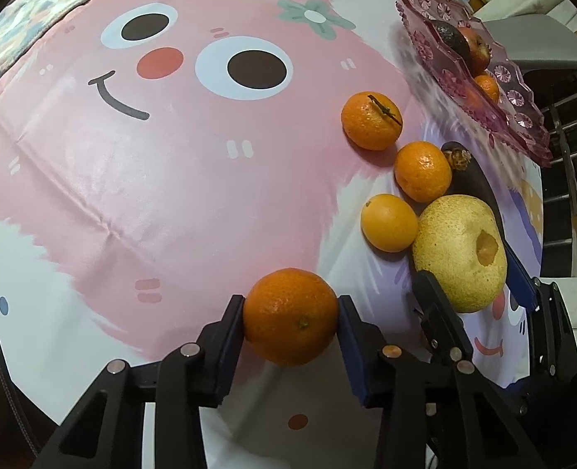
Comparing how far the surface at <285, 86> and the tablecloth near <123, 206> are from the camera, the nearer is the tablecloth near <123, 206>.
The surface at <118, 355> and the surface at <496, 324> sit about 32.0 cm from each other.
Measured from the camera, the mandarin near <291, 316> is 9.9 cm away.
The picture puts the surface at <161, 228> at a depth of 12.1 cm.
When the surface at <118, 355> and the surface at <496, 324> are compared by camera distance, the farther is the surface at <496, 324>.
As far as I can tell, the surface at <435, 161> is 13.2 cm from the camera.
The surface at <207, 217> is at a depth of 12.9 cm.
